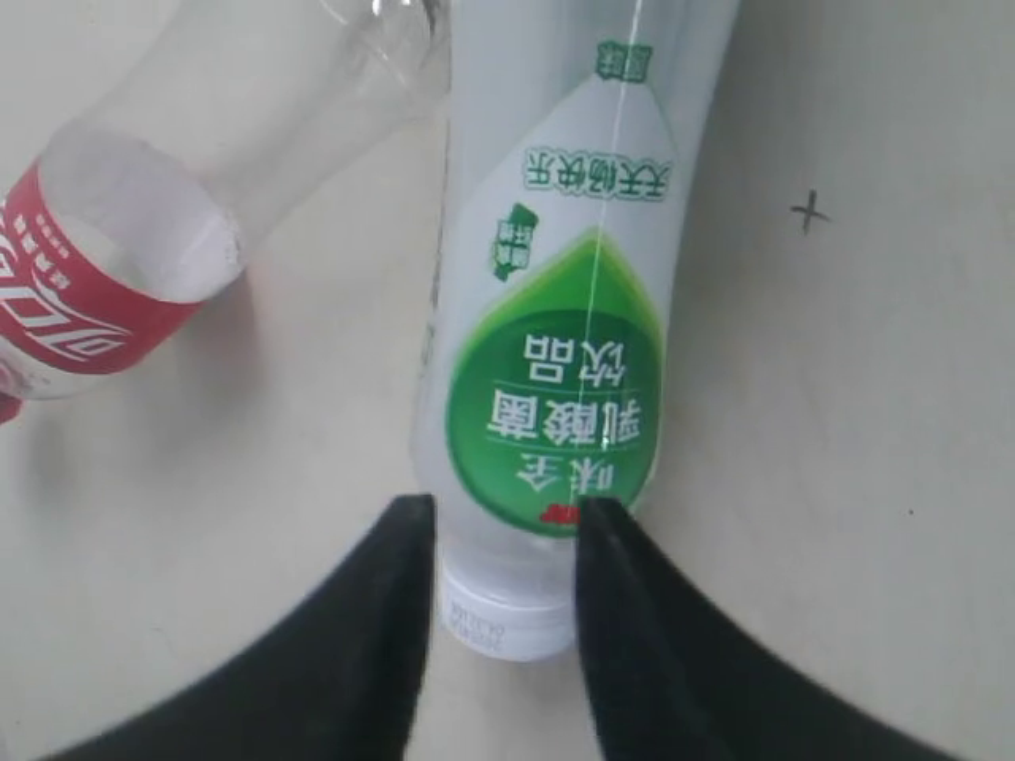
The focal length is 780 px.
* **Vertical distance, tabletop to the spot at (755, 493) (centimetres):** 0.0
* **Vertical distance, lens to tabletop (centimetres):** 21.2
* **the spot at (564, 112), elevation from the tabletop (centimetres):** 5.8
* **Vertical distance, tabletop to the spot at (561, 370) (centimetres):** 5.8
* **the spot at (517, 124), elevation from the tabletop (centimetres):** 5.9
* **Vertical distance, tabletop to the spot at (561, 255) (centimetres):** 5.8
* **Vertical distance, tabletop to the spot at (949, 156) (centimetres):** 0.0
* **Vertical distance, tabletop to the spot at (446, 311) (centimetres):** 5.6
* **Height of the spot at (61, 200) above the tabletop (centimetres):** 5.7
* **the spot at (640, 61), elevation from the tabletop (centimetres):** 5.2
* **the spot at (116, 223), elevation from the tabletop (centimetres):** 4.6
